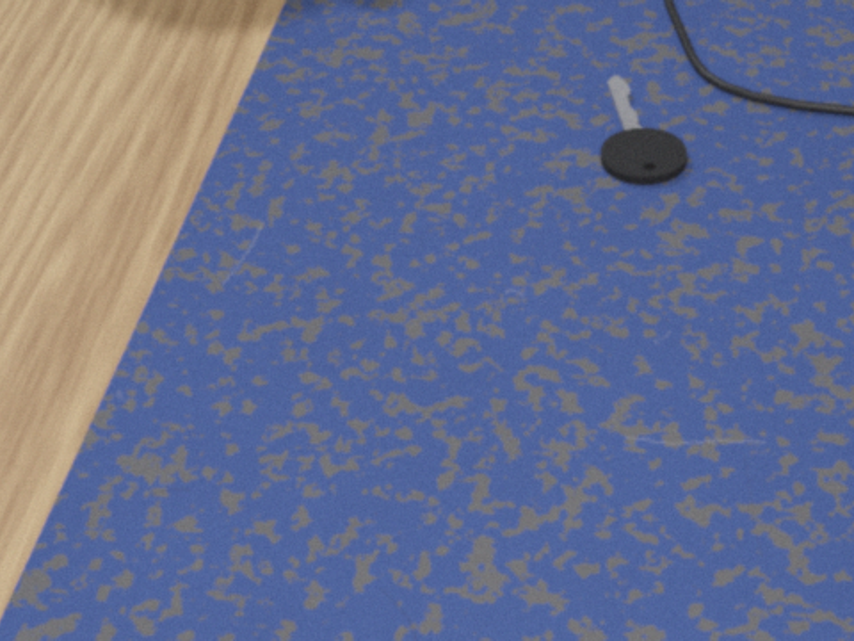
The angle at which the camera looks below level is 40°.
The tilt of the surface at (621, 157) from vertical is 90°.
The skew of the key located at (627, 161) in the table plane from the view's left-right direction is 74°.
